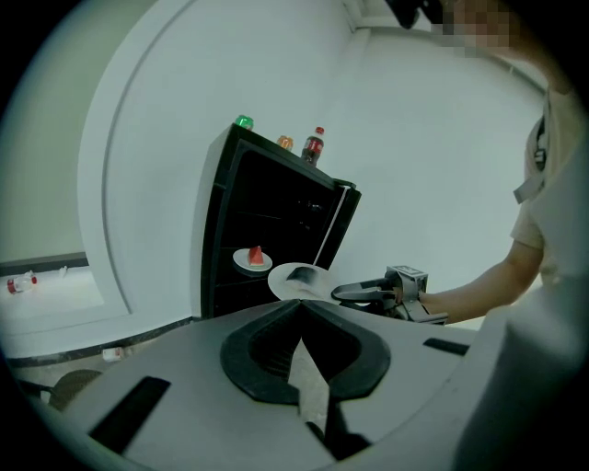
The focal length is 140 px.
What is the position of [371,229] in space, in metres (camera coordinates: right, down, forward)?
(0.402, -0.026, 0.713)

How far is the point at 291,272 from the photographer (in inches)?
10.84

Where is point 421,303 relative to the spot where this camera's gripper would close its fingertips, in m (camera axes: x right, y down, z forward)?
(0.191, 0.059, 0.057)

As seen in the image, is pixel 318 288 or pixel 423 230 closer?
pixel 318 288

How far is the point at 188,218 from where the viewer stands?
0.469m

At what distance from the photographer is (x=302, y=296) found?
0.223 m

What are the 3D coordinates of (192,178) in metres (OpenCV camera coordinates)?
(-0.392, -0.210, 0.425)

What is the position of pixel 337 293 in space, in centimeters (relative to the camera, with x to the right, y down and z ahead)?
(6.8, 10.4, 22.6)

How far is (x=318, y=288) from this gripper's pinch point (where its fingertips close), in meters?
0.148

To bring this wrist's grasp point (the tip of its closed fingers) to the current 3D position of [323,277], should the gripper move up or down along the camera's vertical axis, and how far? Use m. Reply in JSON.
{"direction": "down", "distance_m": 0.037}

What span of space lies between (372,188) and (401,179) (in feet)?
0.548

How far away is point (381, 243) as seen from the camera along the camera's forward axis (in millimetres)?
688

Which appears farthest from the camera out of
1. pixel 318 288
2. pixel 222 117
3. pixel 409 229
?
pixel 409 229

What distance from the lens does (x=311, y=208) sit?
45.9cm

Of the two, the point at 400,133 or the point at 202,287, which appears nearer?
the point at 202,287

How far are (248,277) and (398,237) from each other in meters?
0.732

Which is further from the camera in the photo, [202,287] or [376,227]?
[376,227]

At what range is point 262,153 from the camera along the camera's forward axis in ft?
0.768

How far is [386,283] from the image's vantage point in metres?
0.218

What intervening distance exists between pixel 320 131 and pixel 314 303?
50.1 centimetres

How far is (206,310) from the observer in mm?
296

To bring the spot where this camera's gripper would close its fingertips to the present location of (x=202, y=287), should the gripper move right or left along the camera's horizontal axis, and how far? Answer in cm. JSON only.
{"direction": "left", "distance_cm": 22.4}

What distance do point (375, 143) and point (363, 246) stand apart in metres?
0.609

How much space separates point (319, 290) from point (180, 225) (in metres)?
0.567

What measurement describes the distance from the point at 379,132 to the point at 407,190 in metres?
0.378

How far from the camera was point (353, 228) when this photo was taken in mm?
762

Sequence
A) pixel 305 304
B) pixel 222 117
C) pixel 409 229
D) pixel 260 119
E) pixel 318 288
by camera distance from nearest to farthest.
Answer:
pixel 305 304 → pixel 318 288 → pixel 222 117 → pixel 260 119 → pixel 409 229
